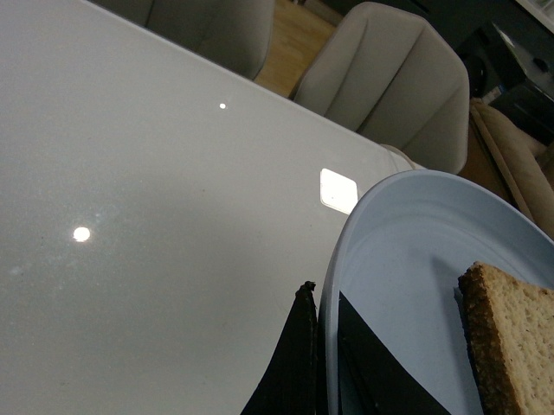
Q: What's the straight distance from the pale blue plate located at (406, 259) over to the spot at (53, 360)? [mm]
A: roughly 274mm
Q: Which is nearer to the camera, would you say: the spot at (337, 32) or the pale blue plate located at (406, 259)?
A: The pale blue plate located at (406, 259).
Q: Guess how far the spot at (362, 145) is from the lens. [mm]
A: About 671mm.
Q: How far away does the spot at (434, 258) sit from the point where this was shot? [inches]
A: 6.1in.
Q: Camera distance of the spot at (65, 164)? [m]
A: It's roughly 0.358m from the lens.
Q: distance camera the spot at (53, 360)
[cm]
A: It's about 26.5cm away.
